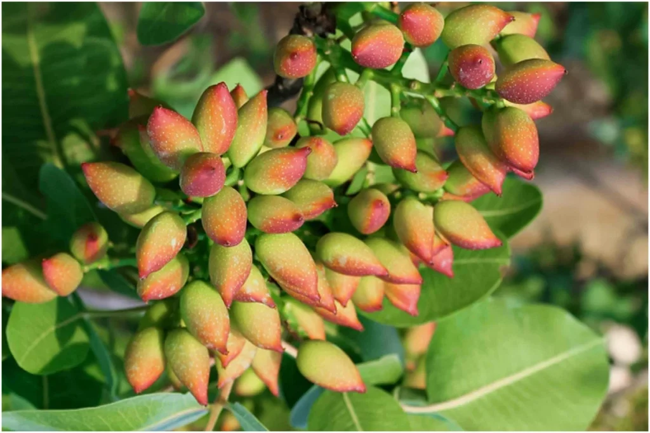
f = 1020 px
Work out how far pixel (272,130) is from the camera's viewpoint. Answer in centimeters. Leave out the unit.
27.1
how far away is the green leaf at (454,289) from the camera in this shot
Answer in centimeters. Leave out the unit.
32.9
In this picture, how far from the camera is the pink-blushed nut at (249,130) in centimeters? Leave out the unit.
26.2
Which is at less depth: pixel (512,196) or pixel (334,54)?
pixel (334,54)
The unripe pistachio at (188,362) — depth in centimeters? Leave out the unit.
27.1
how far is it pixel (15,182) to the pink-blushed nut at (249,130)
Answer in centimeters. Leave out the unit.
11.0
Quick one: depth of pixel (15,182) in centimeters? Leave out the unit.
33.4
